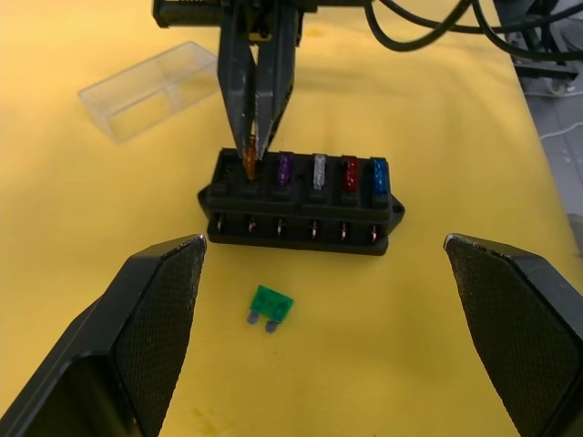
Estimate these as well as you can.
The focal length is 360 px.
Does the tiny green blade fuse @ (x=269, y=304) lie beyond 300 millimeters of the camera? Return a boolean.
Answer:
False
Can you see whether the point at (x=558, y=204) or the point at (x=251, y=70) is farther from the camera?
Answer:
The point at (x=558, y=204)
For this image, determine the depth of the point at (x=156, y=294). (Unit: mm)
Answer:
~69 millimeters
